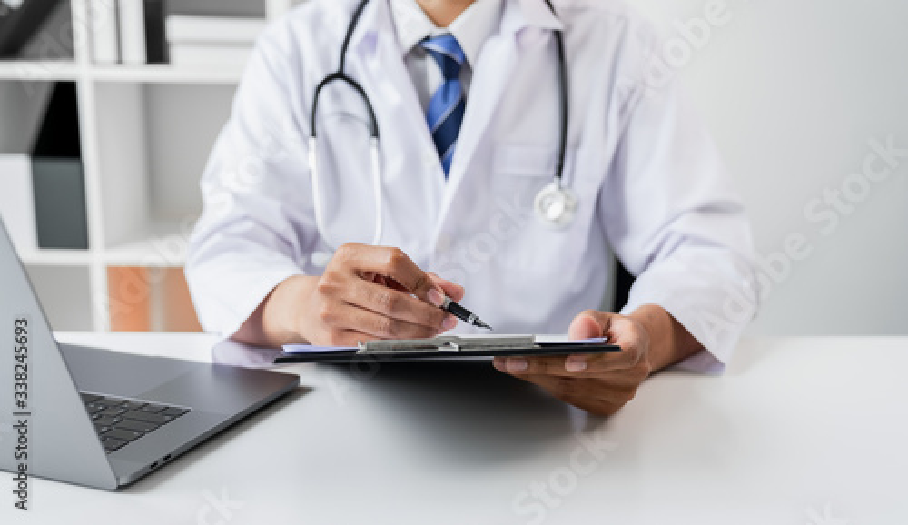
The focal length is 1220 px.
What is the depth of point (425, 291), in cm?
100.6
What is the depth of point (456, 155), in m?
1.334
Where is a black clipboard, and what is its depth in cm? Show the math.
Location: (445, 351)
Edge pixels: (275, 358), (620, 347)
Size in pixels = √((620 - 275)² + (358 - 347)²) = 345 px
Physical size ≈ 24.4 cm
Distance = focal length · physical size / size in pixels = 1220 · 24.4 / 345 = 86.3 cm
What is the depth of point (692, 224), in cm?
128.2
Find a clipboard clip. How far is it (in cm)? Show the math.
Location: (445, 344)
Edge pixels: (356, 351), (534, 342)
Size in pixels = √((534 - 356)² + (351 - 342)²) = 178 px
Physical size ≈ 12.7 cm
Distance = focal length · physical size / size in pixels = 1220 · 12.7 / 178 = 87.0 cm
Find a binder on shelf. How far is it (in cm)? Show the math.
Location: (60, 175)
Edge pixels: (60, 82), (60, 247)
Size in pixels = 247 - 82 = 165 px
Physical size ≈ 29.2 cm
Distance = focal length · physical size / size in pixels = 1220 · 29.2 / 165 = 215.9 cm
